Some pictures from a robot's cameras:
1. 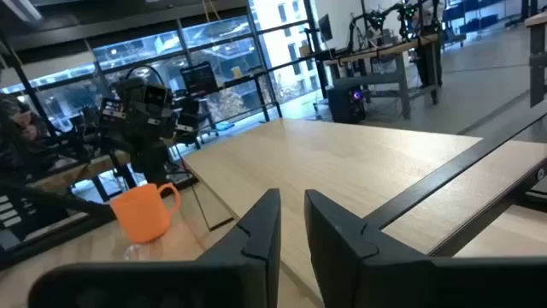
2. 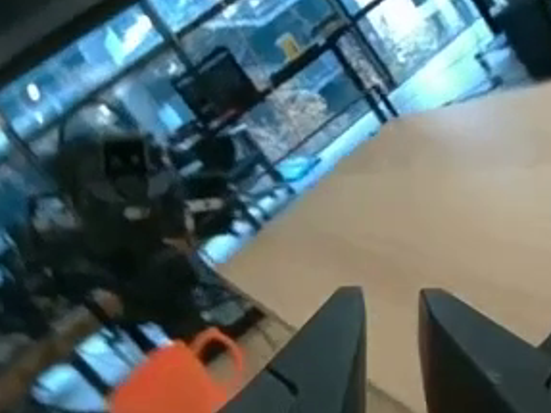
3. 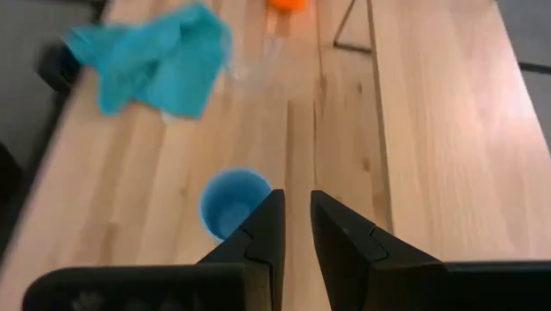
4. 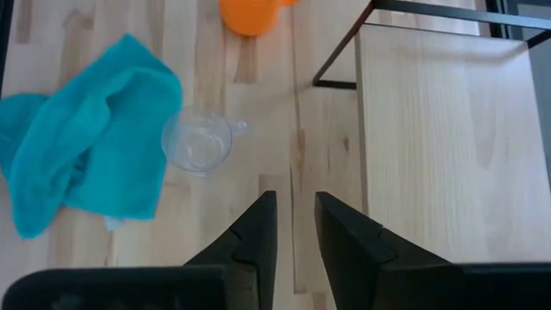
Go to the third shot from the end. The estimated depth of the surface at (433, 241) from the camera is 0.9ft.
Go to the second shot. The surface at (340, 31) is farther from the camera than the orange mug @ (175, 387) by 14.2ft.
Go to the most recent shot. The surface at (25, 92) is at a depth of 1.2ft.
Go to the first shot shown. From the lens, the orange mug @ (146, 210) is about 1.7ft away.
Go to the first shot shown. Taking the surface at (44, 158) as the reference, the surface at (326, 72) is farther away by 9.8ft.
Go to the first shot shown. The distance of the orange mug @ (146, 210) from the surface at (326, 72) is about 15.2ft.
